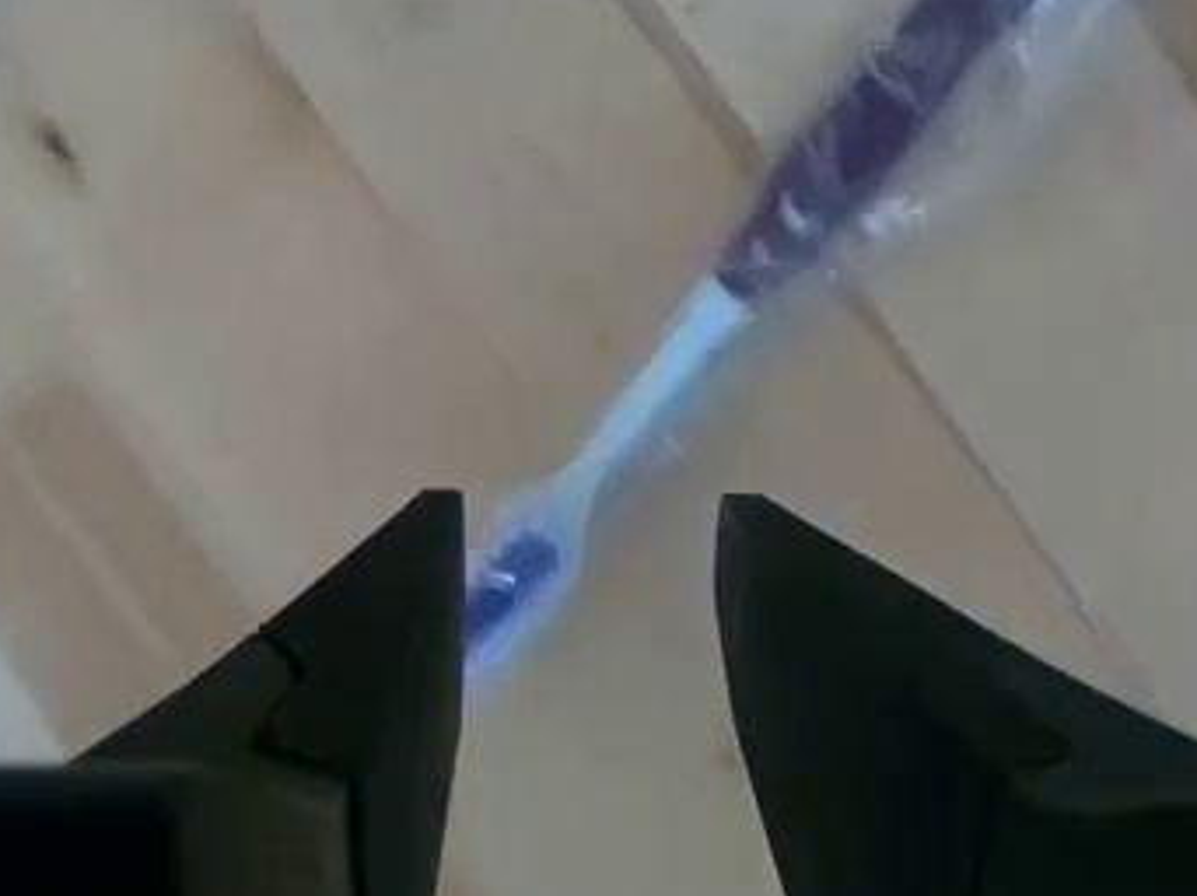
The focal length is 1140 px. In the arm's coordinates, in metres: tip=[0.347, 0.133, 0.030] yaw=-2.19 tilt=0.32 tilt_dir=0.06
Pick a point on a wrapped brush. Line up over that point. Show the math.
Wrapped brush: at (897, 127)
Going straight down, the gripper lands at: (626, 452)
Error right in the picture ≈ 0.033 m
Error up in the picture ≈ 0.042 m
Picture right, in the arm's axes = (cos(yaw), sin(yaw)) = (cos(-2.19), sin(-2.19)) = (-0.580, -0.814)
Picture up, in the arm's axes = (-sin(yaw), cos(yaw)) = (0.814, -0.580)
Move = error right × picture right + error up × picture up = 0.033 × (-0.580, -0.814) + 0.042 × (0.814, -0.580) = (0.015, -0.051) m
New position = tip + move = (0.347, 0.133) + (0.015, -0.051) = (0.362, 0.082) m
Length of the move = √(0.015² + (-0.051)²) = 0.053 m
Already lined up (within 0.02 m)? 0.053 ≥ 0.02, so no
